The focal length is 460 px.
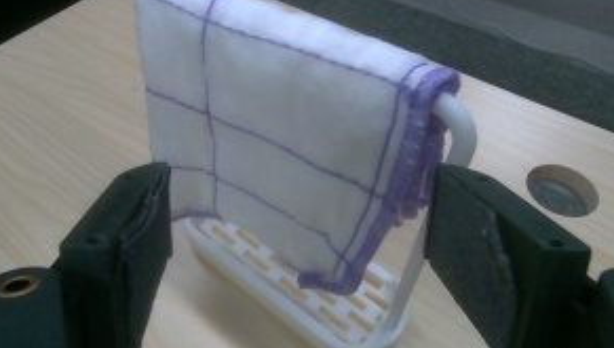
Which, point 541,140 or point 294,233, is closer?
point 294,233

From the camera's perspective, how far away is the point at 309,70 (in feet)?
0.524

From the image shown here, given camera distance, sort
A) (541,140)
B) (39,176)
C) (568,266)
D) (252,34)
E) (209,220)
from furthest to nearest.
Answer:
1. (541,140)
2. (39,176)
3. (209,220)
4. (252,34)
5. (568,266)

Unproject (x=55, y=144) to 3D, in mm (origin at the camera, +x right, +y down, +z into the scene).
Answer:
(-225, -26, 388)

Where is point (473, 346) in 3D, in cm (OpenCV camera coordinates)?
(10.0, 10.5, 29.3)

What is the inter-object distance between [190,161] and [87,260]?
0.172 meters

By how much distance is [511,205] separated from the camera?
0.083 metres

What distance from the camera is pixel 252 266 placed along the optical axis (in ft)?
0.990

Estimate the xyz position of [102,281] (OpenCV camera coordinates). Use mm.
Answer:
(-29, 16, 63)

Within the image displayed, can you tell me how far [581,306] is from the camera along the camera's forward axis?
0.235 ft

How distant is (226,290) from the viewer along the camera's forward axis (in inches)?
12.19

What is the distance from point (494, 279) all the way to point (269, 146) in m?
0.125

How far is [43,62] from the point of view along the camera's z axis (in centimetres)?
45.8

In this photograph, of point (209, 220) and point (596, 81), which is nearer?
point (209, 220)

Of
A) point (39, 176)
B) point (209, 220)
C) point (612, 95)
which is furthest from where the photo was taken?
point (612, 95)

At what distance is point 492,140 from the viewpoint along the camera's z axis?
0.399 metres

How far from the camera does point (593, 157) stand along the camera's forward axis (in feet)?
1.279

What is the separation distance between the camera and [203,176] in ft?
0.775

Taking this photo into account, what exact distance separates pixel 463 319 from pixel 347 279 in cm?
13.5

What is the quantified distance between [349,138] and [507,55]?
1.446 metres

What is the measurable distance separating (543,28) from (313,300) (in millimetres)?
1542

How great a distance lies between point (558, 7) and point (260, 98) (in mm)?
1740

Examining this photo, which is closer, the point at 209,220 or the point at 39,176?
the point at 209,220
